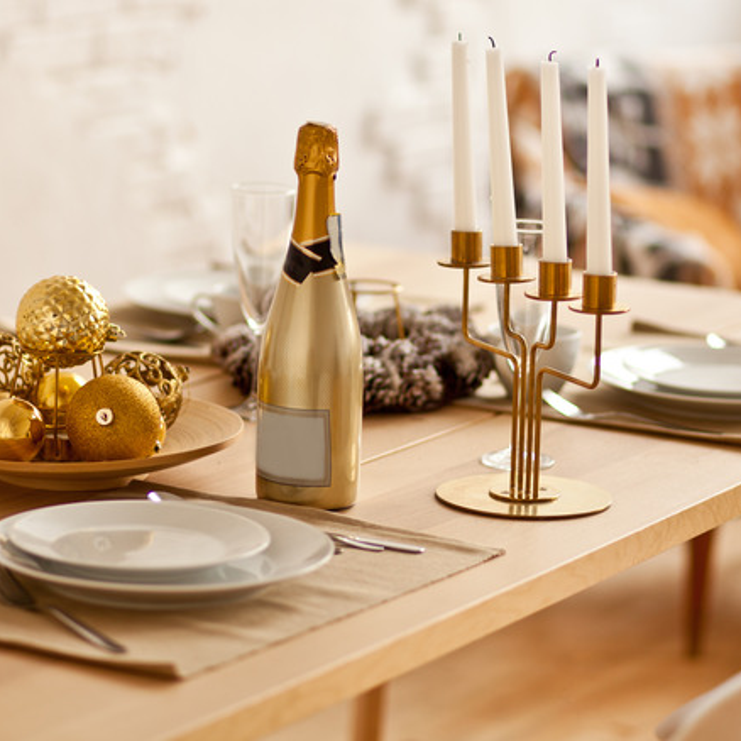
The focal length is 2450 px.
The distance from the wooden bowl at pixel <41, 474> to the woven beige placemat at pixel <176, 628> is 1 ft.
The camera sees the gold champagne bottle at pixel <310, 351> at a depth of 7 ft.
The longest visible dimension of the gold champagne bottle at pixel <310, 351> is 1 ft.
